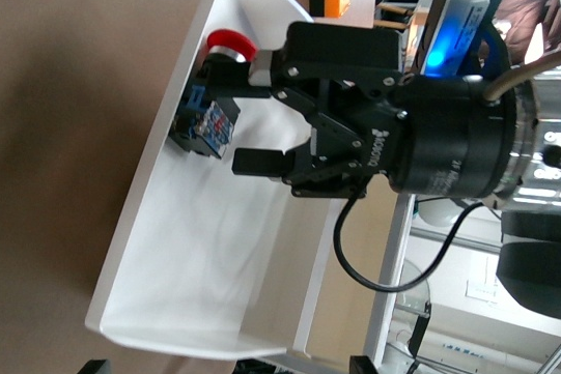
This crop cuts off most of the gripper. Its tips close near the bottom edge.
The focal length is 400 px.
is the gripper right of the drawer @ x=181, y=274
Answer yes or no.
Yes.
How far must you still advance to be level with the button @ x=228, y=45?
Approx. 10.9 centimeters.
Which vertical adjustment, up or down in the camera picture, aims the jaws straight at the button @ x=228, y=45?
Looks like up.
What's the image-vertical offset of the drawer @ x=181, y=274 from the gripper's line in the wrist camera?
Estimate: 0.4 centimeters up.
